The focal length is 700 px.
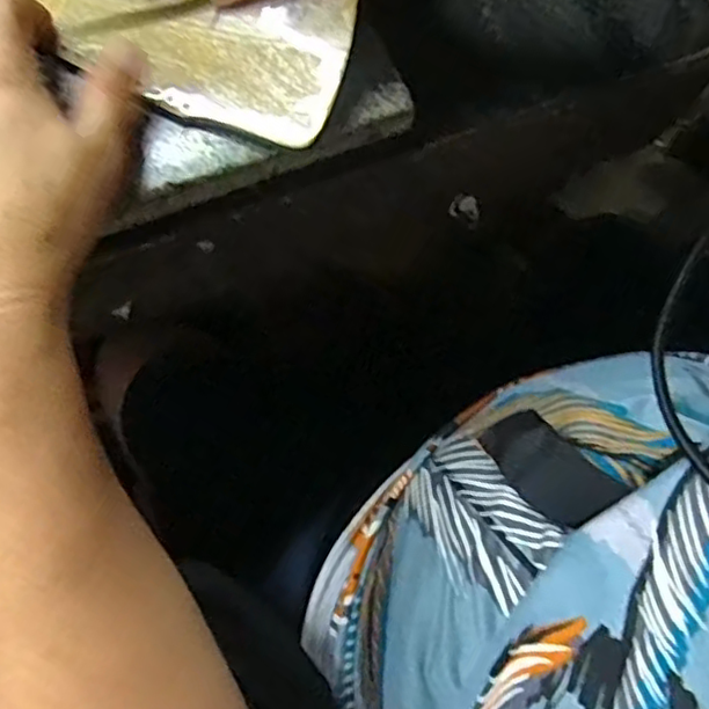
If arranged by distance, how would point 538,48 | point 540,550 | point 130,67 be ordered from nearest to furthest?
point 130,67 < point 540,550 < point 538,48

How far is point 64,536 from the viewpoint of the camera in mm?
220

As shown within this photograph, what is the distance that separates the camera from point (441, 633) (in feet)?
1.043

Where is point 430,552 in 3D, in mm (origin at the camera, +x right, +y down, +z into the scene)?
(36, 95, 343)

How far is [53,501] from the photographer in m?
0.220

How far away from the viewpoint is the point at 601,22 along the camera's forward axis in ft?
1.185

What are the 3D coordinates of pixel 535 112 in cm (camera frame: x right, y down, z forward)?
(8.7, -11.7, 34.3)

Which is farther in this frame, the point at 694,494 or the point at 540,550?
the point at 540,550

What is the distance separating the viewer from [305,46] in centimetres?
29.8

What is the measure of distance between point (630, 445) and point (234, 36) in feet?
0.828

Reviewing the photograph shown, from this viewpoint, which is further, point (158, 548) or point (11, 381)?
point (158, 548)

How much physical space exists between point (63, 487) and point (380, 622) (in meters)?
0.186

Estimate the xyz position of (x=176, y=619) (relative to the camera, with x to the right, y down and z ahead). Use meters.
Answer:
(-0.062, 0.092, 0.244)

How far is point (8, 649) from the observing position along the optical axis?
0.701 ft

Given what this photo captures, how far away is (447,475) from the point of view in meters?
0.365

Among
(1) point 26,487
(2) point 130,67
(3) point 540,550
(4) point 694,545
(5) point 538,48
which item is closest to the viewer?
(1) point 26,487

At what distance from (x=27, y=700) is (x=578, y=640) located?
17.3 cm

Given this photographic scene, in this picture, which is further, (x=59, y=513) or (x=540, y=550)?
(x=540, y=550)

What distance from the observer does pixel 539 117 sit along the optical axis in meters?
0.344

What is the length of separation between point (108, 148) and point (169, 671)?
0.183 meters

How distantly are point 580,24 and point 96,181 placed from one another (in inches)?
10.16

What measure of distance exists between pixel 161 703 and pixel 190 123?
0.223m

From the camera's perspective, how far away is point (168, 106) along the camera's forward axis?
296 mm
